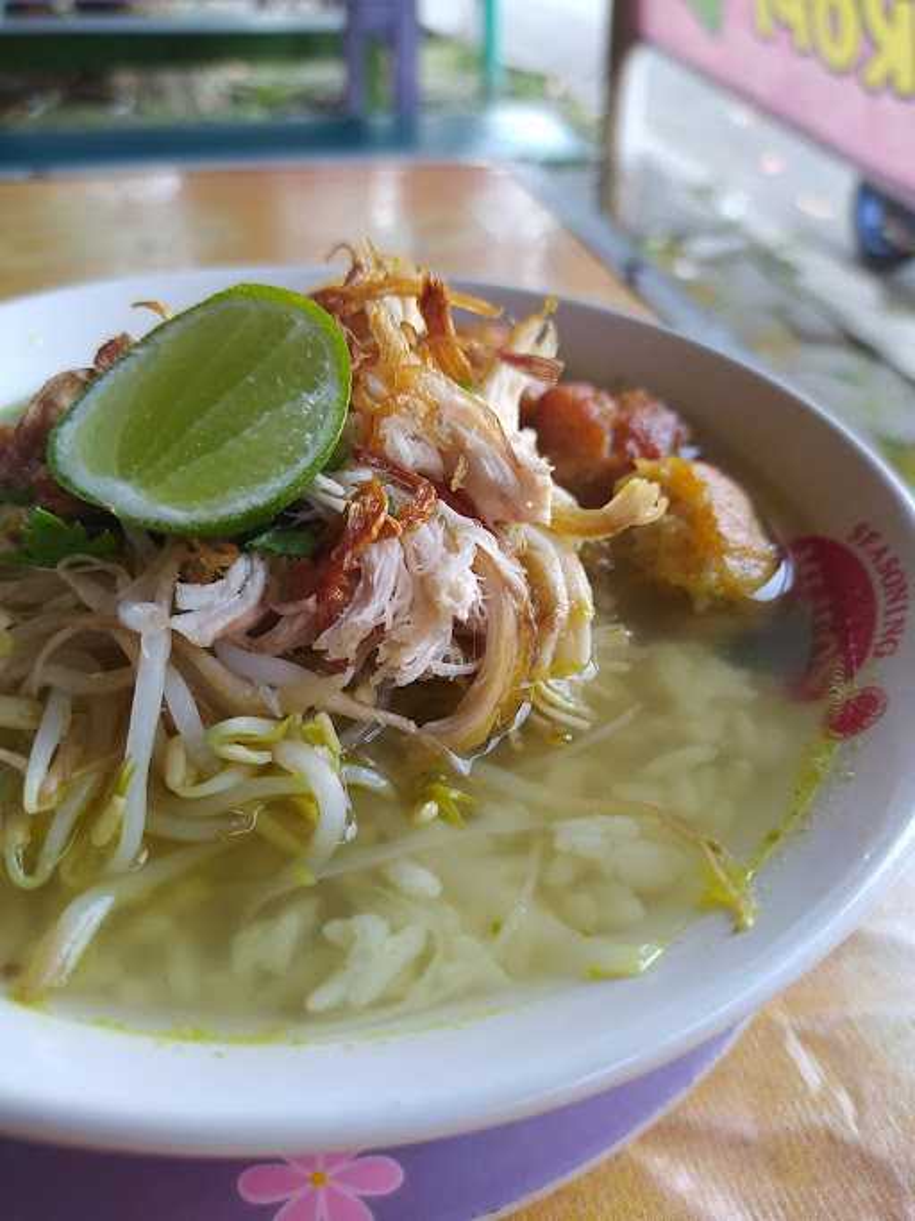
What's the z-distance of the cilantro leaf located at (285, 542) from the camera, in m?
0.254 meters
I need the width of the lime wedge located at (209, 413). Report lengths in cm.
3.1 centimeters
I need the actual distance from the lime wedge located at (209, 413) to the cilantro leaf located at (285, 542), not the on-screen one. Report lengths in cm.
2.1 centimeters
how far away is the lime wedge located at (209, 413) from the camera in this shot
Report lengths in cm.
25.3 centimeters
